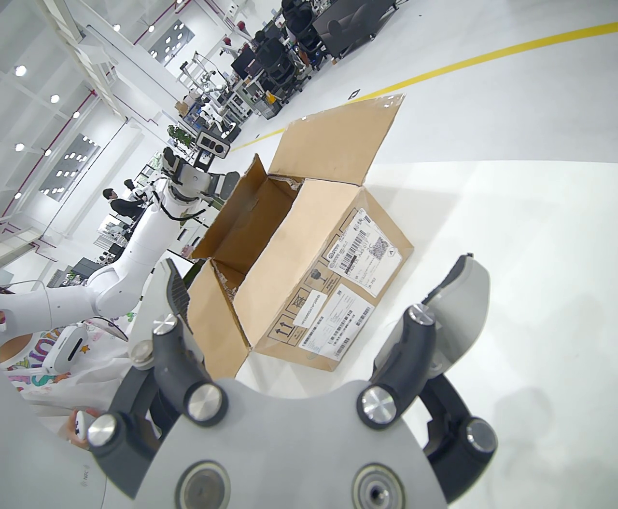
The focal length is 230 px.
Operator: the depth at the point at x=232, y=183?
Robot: I'd say 44.5 centimetres.
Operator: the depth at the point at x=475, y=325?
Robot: I'd say 7.4 centimetres.
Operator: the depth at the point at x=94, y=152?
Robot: I'd say 561.7 centimetres.
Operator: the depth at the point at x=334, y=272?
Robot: I'd say 29.2 centimetres.
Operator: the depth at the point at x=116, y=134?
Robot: I'd say 572.5 centimetres.
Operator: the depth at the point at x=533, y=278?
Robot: I'd say 23.7 centimetres.
